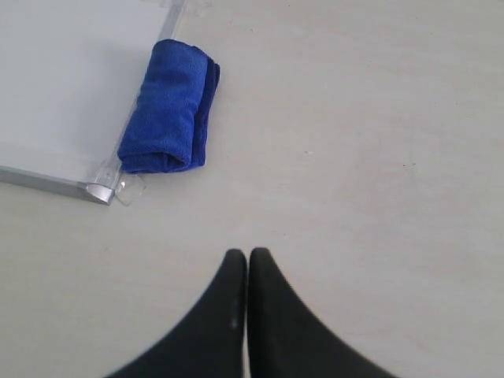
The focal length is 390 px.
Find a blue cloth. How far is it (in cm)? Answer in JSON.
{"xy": [165, 134], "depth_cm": 39.4}
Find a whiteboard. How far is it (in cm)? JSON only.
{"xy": [75, 55], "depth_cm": 47.7}
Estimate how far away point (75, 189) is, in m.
0.38
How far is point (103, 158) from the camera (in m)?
0.42
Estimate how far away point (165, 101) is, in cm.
40.8
